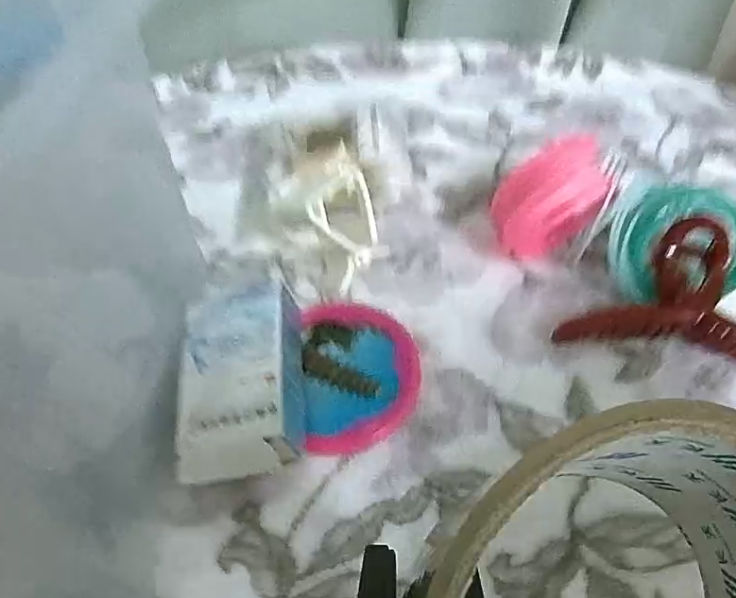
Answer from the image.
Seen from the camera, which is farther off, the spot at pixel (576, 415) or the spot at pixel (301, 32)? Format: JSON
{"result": "spot at pixel (301, 32)"}

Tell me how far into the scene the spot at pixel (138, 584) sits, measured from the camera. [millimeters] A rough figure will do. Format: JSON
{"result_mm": 185}

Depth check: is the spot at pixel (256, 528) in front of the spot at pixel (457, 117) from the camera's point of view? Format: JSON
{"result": true}

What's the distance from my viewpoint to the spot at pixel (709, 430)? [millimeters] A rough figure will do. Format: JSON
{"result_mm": 78}

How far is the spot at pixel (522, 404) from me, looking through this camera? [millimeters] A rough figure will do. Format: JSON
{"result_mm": 230}

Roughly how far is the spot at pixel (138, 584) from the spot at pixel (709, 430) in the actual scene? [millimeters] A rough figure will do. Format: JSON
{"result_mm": 197}

